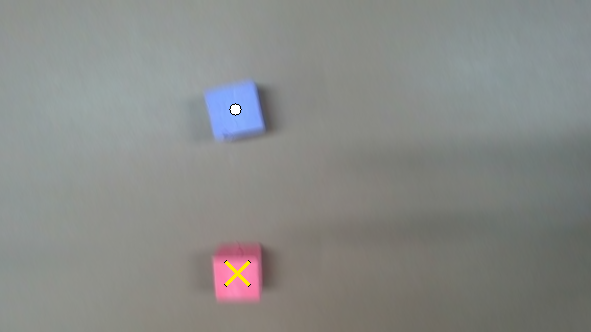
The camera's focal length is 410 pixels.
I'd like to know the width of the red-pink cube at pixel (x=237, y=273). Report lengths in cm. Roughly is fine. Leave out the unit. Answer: 7
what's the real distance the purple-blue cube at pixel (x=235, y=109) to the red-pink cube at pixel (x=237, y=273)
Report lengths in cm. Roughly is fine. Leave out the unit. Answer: 21
